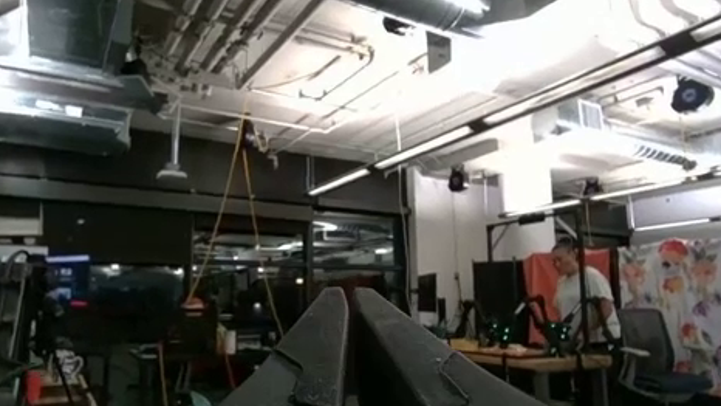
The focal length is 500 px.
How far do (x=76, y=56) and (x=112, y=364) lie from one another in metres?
2.40

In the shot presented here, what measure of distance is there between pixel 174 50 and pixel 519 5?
7.173 ft

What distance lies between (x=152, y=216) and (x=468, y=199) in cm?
325.8

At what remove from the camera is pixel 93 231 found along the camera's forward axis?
423.0 cm

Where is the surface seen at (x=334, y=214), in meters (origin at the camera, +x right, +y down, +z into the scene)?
(-0.287, 0.128, 5.415)

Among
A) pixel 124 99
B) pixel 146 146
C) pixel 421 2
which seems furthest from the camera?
pixel 146 146

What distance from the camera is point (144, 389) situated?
12.705 feet

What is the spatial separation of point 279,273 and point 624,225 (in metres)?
3.52

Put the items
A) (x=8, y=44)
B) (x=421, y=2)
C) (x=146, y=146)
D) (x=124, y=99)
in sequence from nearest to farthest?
(x=421, y=2)
(x=8, y=44)
(x=124, y=99)
(x=146, y=146)

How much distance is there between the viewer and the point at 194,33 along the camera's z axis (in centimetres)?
321.3

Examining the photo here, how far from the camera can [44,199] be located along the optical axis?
4048mm

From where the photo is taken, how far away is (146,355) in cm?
392.8

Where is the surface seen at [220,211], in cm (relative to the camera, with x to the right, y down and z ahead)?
(-138.8, 8.4, 487.4)

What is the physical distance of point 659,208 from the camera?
17.040 feet

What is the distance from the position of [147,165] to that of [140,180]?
0.579ft

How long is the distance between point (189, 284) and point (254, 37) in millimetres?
2354

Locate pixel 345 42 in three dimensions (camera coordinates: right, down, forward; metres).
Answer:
(-0.111, -1.099, 3.535)

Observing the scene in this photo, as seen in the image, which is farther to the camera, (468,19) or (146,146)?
(146,146)

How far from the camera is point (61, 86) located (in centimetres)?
327.0

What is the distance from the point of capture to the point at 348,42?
3542mm

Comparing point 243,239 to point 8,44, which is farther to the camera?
point 243,239

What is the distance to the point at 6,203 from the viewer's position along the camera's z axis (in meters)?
3.85

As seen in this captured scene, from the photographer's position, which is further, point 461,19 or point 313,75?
point 313,75
